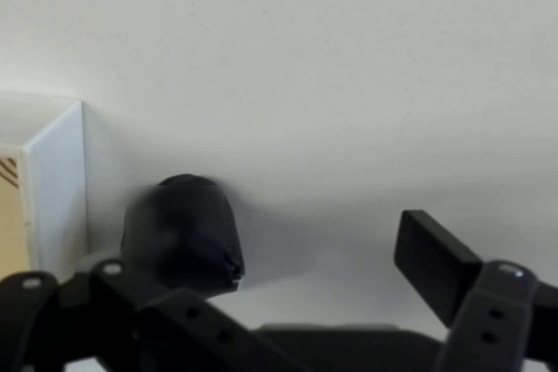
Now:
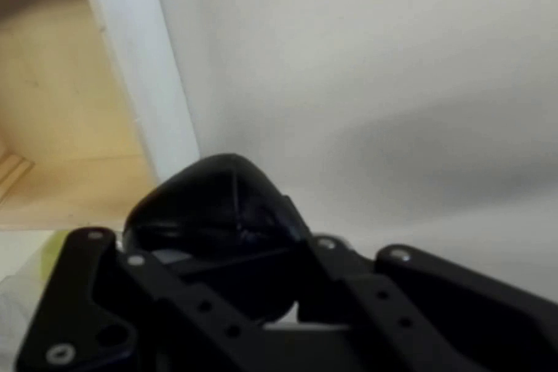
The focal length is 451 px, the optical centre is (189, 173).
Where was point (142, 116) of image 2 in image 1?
hidden
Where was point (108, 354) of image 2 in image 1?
on the gripper
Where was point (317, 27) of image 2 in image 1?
hidden
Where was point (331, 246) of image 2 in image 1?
on the gripper
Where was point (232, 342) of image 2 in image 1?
on the gripper
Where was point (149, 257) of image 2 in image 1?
on the gripper
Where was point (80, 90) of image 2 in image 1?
out of view
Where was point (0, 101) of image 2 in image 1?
out of view
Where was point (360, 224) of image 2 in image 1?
out of view
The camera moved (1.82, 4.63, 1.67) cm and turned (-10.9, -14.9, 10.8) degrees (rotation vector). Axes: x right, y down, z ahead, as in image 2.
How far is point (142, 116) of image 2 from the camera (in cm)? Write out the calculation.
Same point in image 1: hidden, so can't triangulate
Estimated depth: about 18.9 cm
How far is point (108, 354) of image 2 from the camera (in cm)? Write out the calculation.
Same point in image 1: it moves with the camera, so can't triangulate
Estimated depth: about 8.7 cm
